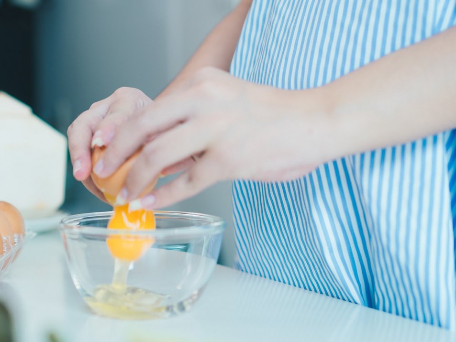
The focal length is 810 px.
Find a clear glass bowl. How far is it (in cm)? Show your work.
Pixel: (148, 272)
Endpoints: (69, 268), (217, 257)
Size in the image = √((217 − 69)² + (268 − 257)²) = 148 px
Physical size ≈ 10.4 cm
Depth = focal length × physical size ÷ size in the image = 810 × 10.4 ÷ 148 = 56.9 cm
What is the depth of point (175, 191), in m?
0.533
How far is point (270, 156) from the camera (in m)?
0.508
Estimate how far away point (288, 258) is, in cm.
73.3
